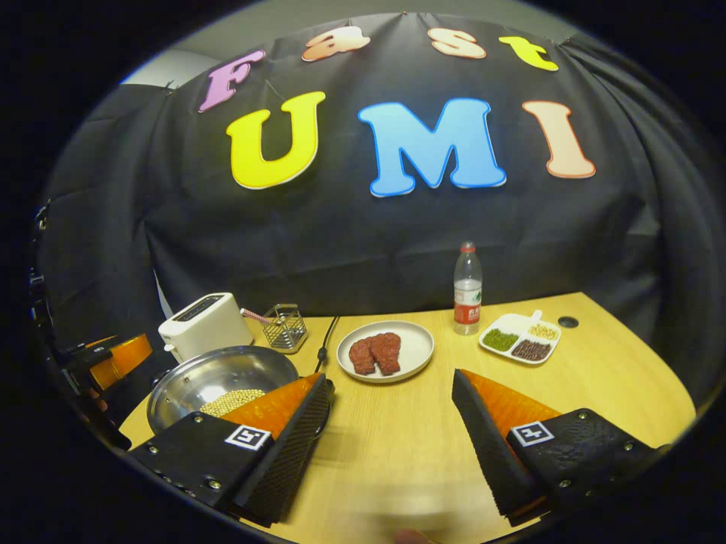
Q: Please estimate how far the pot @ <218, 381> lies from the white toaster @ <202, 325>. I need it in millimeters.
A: Roughly 159 millimeters
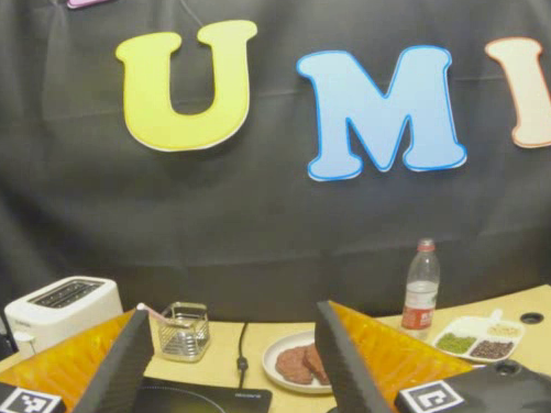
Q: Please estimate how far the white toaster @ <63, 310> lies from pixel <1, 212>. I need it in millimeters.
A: Roughly 532 millimeters
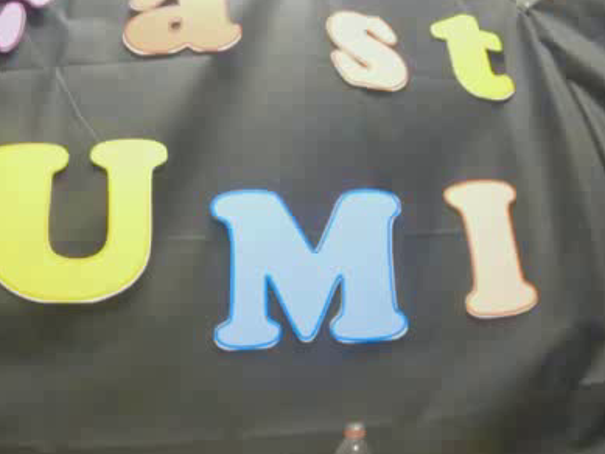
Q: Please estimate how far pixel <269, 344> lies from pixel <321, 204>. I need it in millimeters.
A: Roughly 315 millimeters
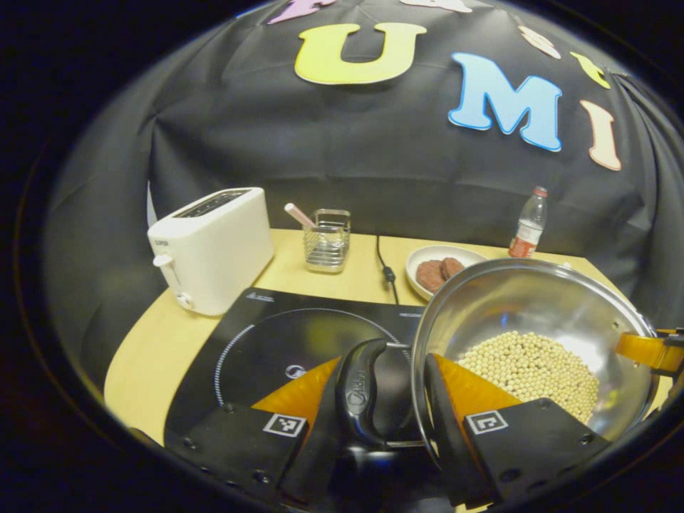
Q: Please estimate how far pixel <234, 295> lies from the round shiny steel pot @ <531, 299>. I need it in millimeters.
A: Roughly 449 millimeters
